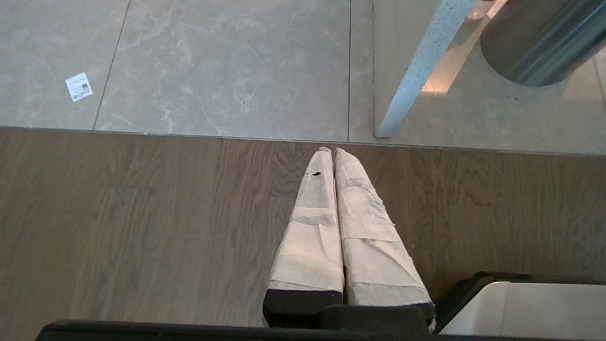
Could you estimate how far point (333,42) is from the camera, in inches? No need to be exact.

Looks like 33 in.

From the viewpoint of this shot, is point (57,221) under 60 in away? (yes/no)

Yes

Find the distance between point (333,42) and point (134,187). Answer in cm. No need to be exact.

roughly 62 cm

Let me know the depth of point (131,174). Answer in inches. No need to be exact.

It's 29 in away.

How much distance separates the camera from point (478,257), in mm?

Roughly 668 mm.

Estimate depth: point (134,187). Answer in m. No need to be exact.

0.72 m from the camera.

